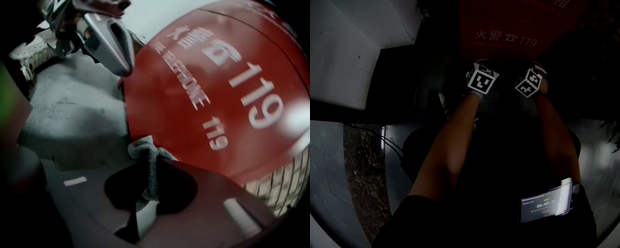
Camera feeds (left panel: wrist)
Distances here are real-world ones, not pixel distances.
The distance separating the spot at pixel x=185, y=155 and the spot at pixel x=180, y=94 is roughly 0.077 m.
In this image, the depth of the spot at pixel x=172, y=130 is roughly 0.094 m.
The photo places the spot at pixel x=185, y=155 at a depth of 0.080 m.
